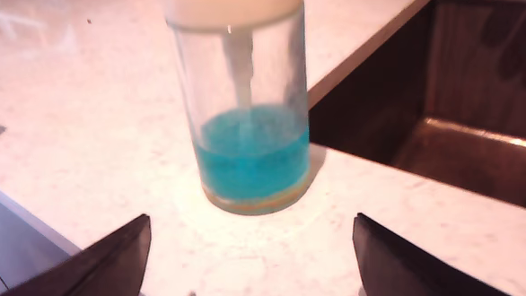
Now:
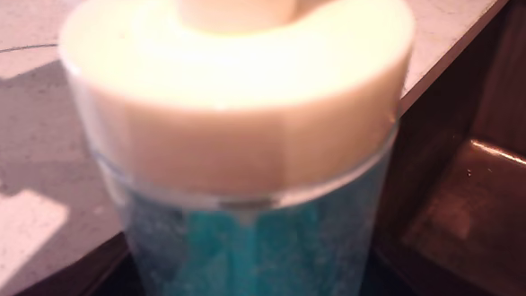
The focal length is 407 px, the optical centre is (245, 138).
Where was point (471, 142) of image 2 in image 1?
[425, 121]
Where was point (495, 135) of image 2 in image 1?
[443, 112]
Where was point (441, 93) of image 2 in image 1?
[383, 72]
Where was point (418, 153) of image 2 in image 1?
[373, 122]
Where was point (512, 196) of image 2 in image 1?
[460, 158]
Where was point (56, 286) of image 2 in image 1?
on the gripper
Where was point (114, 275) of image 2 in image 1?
on the gripper
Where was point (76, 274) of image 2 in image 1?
on the gripper
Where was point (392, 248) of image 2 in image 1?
on the gripper
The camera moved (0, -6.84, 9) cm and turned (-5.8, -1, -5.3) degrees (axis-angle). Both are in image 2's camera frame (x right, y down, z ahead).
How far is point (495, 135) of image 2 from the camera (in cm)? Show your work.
In image 1: (443, 112)
Lens distortion: small
Without the rotation = (443, 112) rotated by (5.8, 1, 5.3) degrees = (457, 89)
Shift in y = 89 − 135 = -46 px
Pixels from centre = 89 − 138 = -49 px
Depth = (focal length × move down − pixels from centre × move ahead) / shift = (407 × (-6.84) − (-49) × 9) / (-46) = (-2783.88 − (-441)) / (-46) = -2342.88 / (-46) = 50.9 cm
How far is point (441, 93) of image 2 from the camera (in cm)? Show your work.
In image 1: (383, 72)
Lens distortion: small
Without the rotation = (383, 72) rotated by (5.8, 1, 5.3) degrees = (401, 42)
Shift in y = 42 − 93 = -51 px
Pixels from centre = 42 − 138 = -96 px
Depth = (focal length × move down − pixels from centre × move ahead) / shift = (407 × (-6.84) − (-96) × 9) / (-51) = (-2783.88 − (-864)) / (-51) = -1919.88 / (-51) = 37.6 cm
